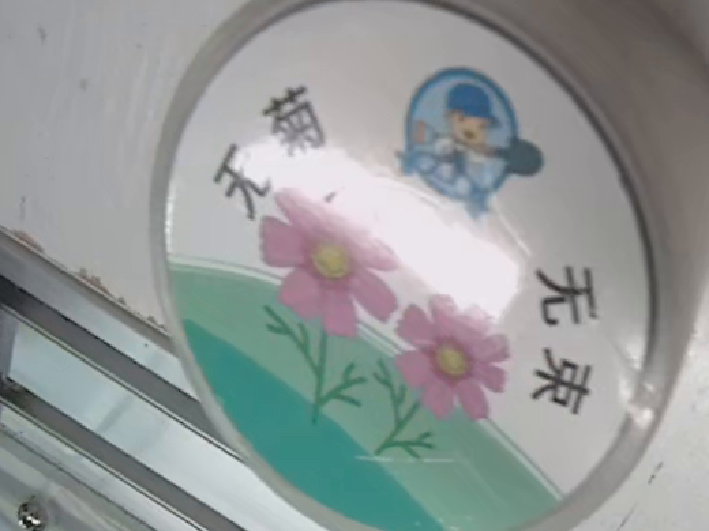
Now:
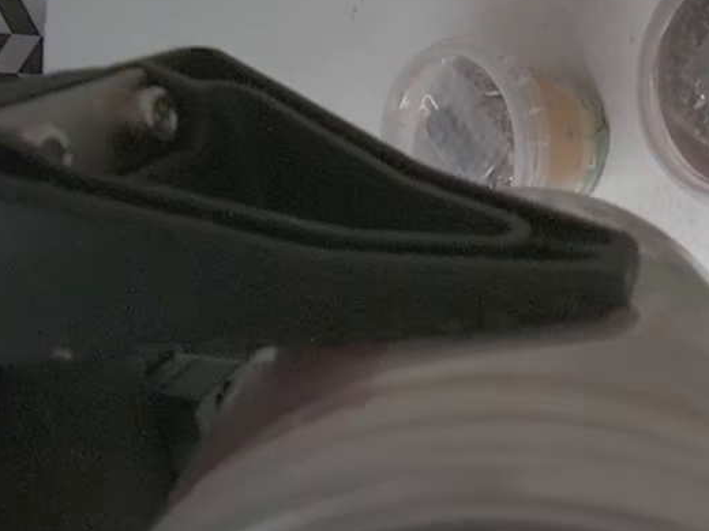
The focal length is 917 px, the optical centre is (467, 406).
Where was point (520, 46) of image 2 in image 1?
out of view
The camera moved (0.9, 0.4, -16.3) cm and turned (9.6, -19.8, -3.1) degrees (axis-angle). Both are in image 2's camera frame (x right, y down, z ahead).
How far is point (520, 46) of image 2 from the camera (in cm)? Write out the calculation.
Match in image 1: out of view, so can't triangulate
Depth ≈ 36.1 cm
